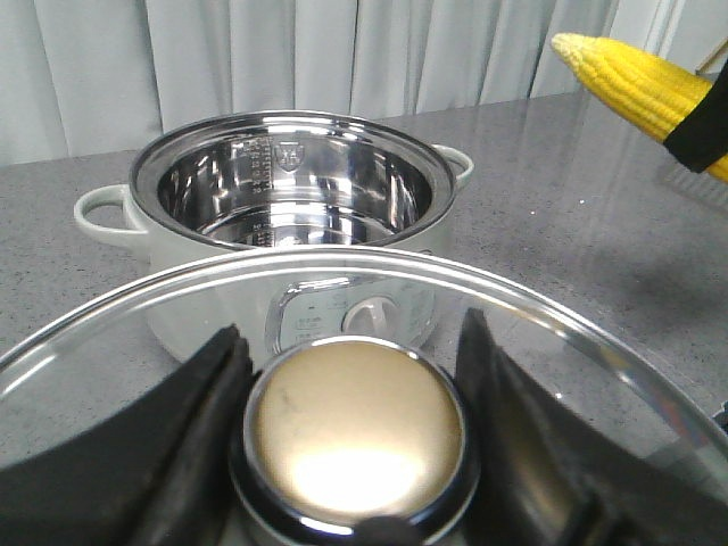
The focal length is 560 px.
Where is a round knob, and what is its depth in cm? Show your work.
Pixel: (375, 315)
Opposite edges: (346, 313), (398, 318)
Span in the image = √((398 - 346)² + (318 - 313)²) = 52 px
Actual span ≈ 2.9 cm
Depth = focal length × actual span / span in the image = 560 × 2.9 / 52 = 31.2 cm
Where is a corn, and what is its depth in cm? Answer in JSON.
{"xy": [648, 90], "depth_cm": 39.8}
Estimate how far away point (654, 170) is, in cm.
80.0
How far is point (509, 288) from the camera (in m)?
0.18
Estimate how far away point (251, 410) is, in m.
0.10
